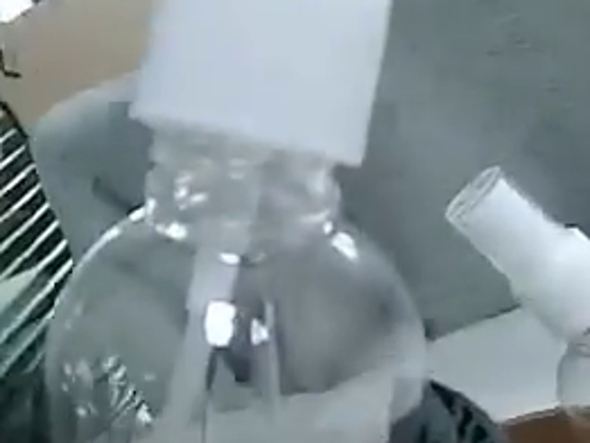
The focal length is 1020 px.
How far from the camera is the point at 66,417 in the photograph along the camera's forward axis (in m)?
0.113

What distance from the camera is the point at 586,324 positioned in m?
0.257

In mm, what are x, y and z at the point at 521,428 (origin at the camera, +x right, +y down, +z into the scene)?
(71, 65, 331)

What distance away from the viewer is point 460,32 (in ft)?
1.423

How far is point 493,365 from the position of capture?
0.466 metres

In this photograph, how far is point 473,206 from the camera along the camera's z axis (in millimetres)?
254

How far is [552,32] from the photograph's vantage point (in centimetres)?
42.9

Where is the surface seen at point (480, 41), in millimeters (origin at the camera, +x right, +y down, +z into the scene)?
(76, -74, 434)

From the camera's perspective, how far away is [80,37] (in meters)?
1.021

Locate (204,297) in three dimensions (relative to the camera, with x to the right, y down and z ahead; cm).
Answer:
(-0.9, 0.8, 10.4)

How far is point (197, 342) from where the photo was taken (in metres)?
0.105

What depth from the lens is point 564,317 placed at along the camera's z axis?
25.8 centimetres
